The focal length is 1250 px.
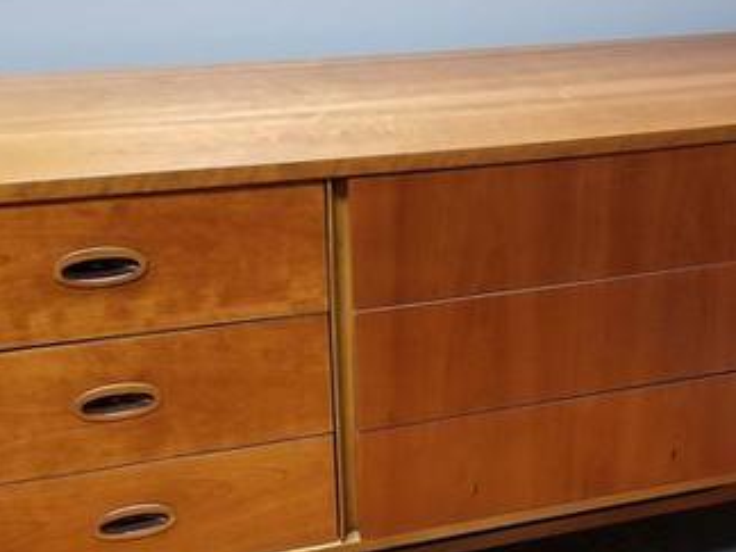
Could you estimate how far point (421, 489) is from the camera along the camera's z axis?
1.53 metres

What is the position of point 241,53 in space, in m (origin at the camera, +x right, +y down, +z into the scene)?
(-0.17, -0.31, 1.82)

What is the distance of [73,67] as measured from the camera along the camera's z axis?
1777 millimetres

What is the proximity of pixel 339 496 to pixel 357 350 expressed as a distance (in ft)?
0.65

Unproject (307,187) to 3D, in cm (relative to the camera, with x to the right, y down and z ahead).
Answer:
(-6, -9, 136)

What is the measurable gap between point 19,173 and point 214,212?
194 millimetres

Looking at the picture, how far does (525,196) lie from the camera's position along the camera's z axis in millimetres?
1419

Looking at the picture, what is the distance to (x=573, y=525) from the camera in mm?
1675

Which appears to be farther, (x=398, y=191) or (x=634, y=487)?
(x=634, y=487)

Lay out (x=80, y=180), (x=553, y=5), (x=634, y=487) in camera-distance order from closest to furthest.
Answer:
(x=80, y=180) → (x=634, y=487) → (x=553, y=5)

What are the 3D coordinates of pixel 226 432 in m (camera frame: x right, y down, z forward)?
(-0.16, 0.18, 1.45)

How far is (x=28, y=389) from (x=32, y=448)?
71mm

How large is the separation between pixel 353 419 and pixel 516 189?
33cm

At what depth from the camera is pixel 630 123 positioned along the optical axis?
1.46 metres

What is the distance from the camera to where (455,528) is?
1.57 metres

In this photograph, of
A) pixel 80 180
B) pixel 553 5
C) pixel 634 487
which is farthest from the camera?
pixel 553 5

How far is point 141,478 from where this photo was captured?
144cm

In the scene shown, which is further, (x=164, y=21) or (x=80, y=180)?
(x=164, y=21)

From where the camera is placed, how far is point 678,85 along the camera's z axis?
63.7 inches

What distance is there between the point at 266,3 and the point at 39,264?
2.12 ft

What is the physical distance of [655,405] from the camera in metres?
1.58

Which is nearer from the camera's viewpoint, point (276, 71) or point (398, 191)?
point (398, 191)

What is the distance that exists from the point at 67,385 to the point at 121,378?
0.18ft
